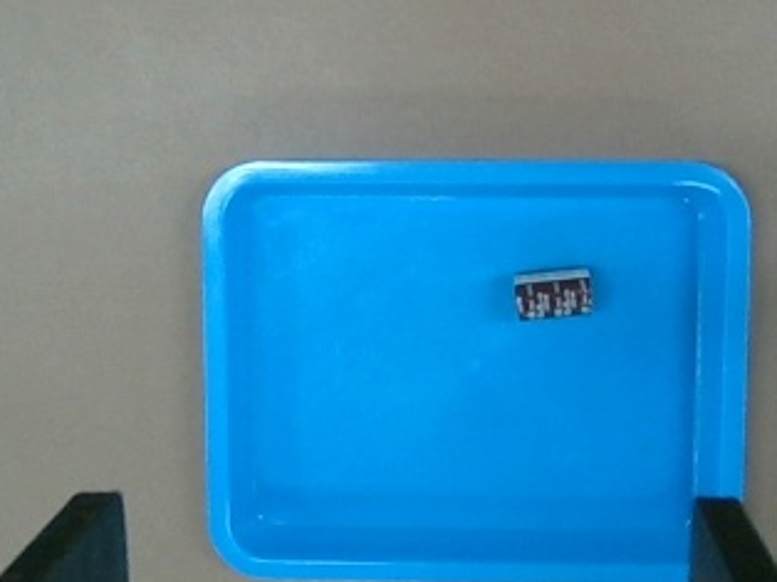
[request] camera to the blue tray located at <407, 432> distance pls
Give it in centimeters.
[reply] 62.4
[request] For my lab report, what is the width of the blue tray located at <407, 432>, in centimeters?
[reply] 33.3
